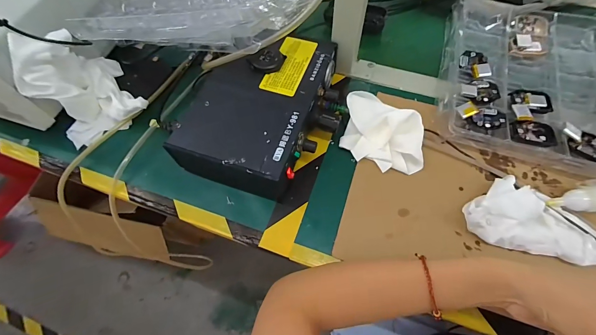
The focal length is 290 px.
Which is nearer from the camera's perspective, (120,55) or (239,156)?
(239,156)

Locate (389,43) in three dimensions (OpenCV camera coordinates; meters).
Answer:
(0.204, -0.276, 0.636)

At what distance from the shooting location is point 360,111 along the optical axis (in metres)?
0.40

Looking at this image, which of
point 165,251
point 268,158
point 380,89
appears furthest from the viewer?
point 165,251

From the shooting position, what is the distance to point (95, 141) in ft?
1.36

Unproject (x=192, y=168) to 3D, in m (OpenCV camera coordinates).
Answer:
(-0.141, 0.002, 0.383)

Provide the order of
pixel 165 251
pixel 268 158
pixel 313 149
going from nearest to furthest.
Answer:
pixel 268 158
pixel 313 149
pixel 165 251

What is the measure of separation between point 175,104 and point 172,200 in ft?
0.48

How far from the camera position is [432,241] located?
34.3 centimetres

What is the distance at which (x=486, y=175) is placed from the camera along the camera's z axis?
380mm

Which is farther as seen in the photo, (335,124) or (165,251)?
(165,251)

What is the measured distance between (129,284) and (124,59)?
88.2cm

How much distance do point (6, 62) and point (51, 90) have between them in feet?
0.19

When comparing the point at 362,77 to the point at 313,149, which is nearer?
the point at 313,149

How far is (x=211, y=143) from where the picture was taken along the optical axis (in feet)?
1.15

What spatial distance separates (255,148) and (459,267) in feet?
0.81

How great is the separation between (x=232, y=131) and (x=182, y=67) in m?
0.19

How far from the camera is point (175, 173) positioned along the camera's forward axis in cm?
39.9

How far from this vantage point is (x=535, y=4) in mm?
502

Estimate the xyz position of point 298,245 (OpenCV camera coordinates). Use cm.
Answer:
(0.0, 9.6, 35.0)

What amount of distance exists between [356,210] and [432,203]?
0.10 meters

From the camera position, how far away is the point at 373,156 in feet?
1.28

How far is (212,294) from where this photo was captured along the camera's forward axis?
1.05 meters
